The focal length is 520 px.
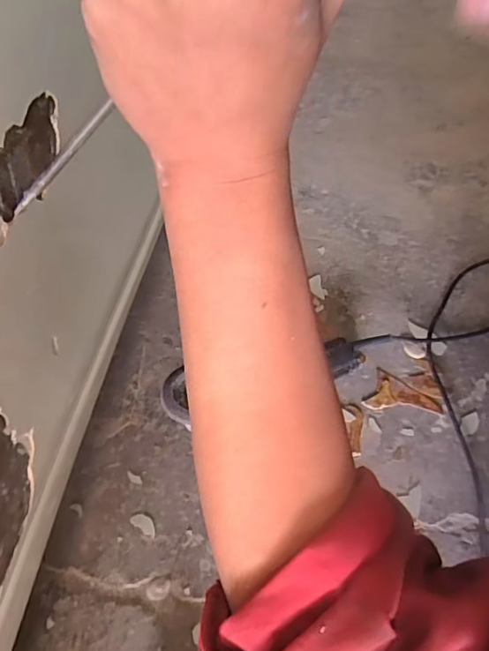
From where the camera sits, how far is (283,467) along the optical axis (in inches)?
8.35

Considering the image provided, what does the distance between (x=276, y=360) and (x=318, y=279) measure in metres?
0.686

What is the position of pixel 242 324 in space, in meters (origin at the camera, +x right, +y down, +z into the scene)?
(-0.001, -0.001, 0.210)

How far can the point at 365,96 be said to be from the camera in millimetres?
1204

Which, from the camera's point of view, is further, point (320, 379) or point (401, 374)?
point (401, 374)

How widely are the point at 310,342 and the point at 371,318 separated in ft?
2.127

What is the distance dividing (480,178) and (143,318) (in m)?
0.705

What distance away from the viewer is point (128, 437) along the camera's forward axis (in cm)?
73.9

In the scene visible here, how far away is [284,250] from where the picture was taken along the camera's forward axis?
0.212 meters

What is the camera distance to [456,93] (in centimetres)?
118.8

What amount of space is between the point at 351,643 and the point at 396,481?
1.771 feet

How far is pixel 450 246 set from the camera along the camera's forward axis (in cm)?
92.3

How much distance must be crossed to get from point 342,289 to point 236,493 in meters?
0.704

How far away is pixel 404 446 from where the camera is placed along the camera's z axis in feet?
2.350

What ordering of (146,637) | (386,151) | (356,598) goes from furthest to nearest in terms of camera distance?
(386,151) > (146,637) > (356,598)

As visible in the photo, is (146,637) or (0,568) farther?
(146,637)

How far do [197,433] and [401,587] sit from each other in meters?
0.098

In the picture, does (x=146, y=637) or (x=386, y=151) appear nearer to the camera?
(x=146, y=637)

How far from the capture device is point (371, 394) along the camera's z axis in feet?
2.503

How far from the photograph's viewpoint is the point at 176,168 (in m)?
0.208

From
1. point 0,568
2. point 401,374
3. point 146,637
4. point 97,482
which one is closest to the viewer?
point 0,568

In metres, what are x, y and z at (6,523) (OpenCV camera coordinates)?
(-0.154, 0.128, 0.336)

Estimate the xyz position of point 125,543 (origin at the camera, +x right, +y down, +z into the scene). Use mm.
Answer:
(-150, 276, 656)
